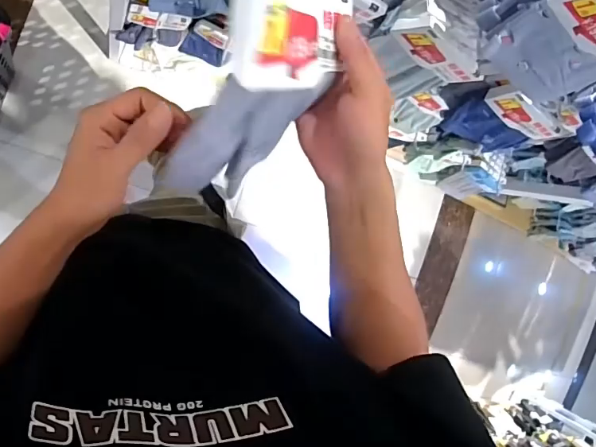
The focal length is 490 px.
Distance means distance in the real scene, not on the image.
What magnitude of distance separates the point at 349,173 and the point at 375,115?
0.052 metres

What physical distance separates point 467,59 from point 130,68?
1108 millimetres

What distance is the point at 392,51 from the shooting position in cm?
60.1

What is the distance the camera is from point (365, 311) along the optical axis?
1.392ft

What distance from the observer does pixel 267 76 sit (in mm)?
283

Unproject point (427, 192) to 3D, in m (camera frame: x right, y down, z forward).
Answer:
(0.560, -0.121, 2.034)

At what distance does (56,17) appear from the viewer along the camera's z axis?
130.6 cm

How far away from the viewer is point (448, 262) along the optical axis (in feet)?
7.321

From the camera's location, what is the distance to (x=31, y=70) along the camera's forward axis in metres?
1.298

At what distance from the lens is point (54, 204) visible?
12.46 inches

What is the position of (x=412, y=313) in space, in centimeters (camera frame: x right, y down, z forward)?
(11.0, 8.2, 44.2)

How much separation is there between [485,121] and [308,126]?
0.449 m

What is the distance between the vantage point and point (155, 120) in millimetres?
301

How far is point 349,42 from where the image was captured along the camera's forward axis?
12.99 inches

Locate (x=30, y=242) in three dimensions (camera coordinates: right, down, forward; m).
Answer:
(-0.193, 0.016, 0.317)
